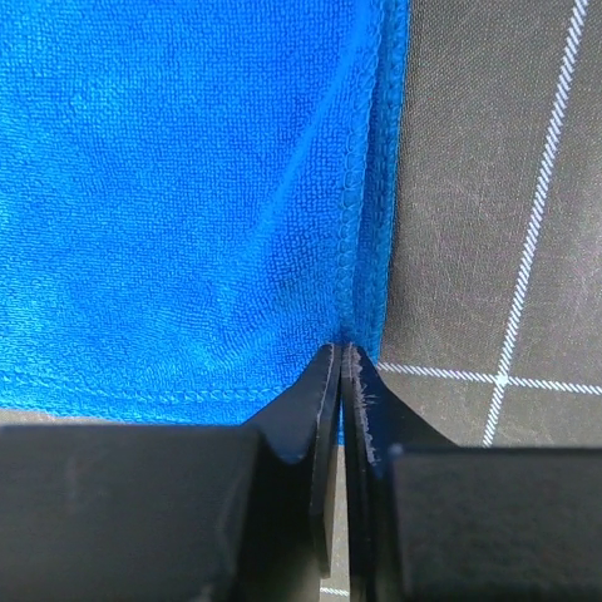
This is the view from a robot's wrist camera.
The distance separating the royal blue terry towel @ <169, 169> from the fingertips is 0.073 m.
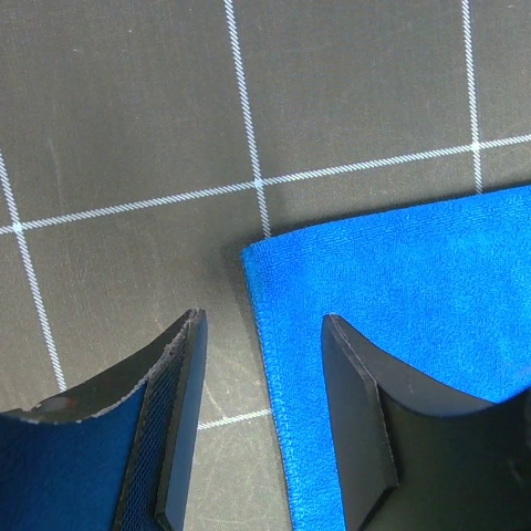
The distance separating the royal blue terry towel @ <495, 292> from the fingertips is 0.127 m.
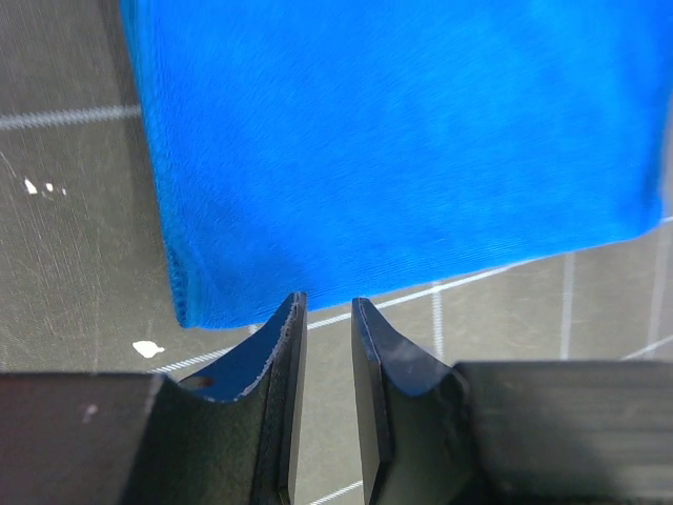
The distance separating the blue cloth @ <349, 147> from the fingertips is 0.074 m.
